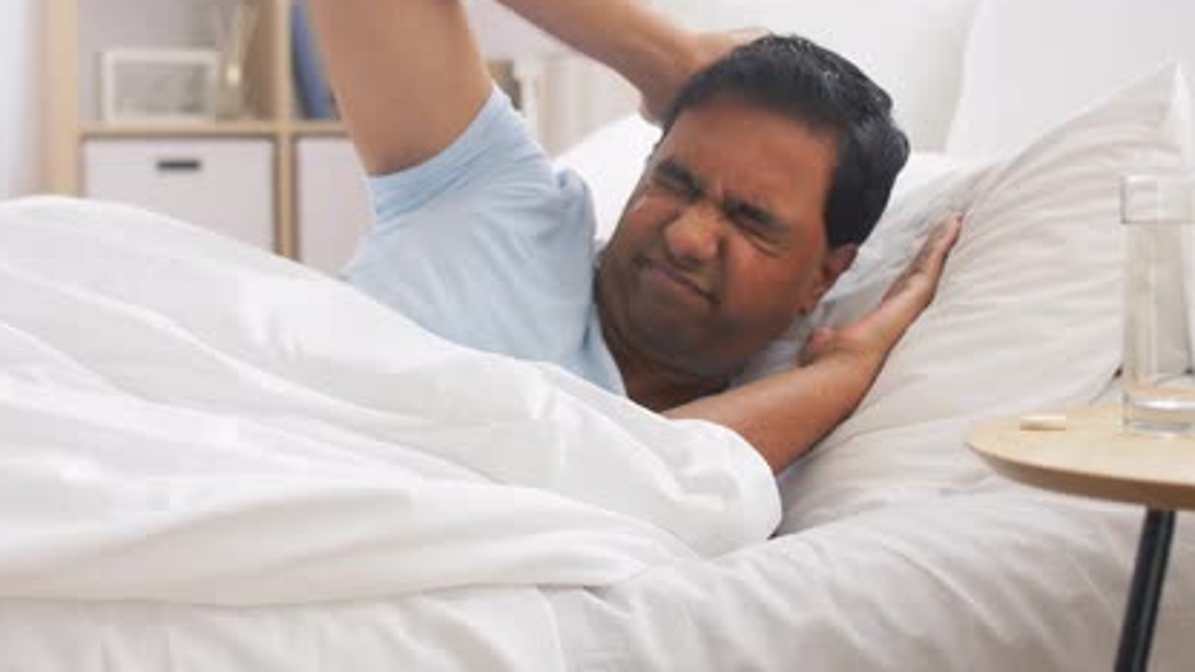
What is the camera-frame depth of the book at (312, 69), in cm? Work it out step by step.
Edge pixels: (293, 4), (320, 121)
Actual size across the view: about 22.1 cm
Size in pixels = sqrt((320 - 293)^2 + (121 - 4)^2) = 120 px
Focal length: about 2040 px
Depth = focal length * actual size / size in pixels = 2040 * 22.1 / 120 = 375.7 cm
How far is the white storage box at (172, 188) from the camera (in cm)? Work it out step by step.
Edge pixels: (83, 191), (275, 191)
Actual size across the view: about 34.0 cm
Size in pixels = 275 - 83 = 192 px
Depth = focal length * actual size / size in pixels = 2040 * 34.0 / 192 = 361.2 cm
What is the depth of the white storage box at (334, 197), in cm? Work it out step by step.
Edge pixels: (333, 137), (333, 274)
Actual size across the view: about 24.8 cm
Size in pixels = 274 - 137 = 137 px
Depth = focal length * actual size / size in pixels = 2040 * 24.8 / 137 = 369.3 cm
